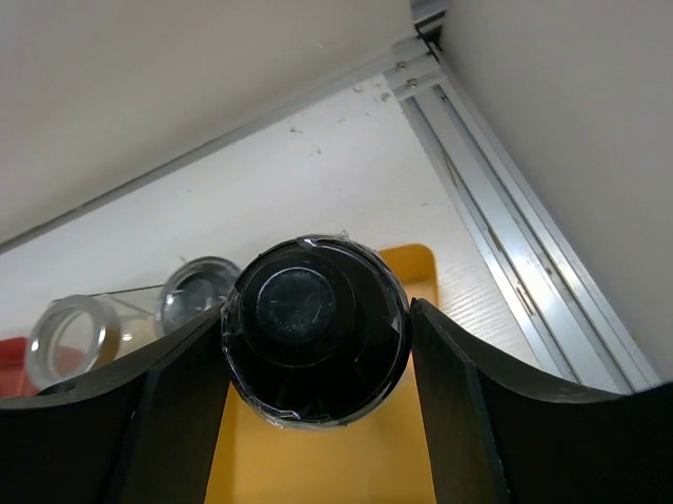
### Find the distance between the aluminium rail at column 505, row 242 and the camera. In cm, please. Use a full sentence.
The estimated depth of the aluminium rail at column 505, row 242 from the camera is 33.9 cm.

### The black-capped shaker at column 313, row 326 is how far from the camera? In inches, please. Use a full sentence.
The estimated depth of the black-capped shaker at column 313, row 326 from the camera is 4.5 in.

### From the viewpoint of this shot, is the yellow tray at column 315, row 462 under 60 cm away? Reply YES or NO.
YES.

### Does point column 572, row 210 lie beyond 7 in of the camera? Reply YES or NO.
YES.

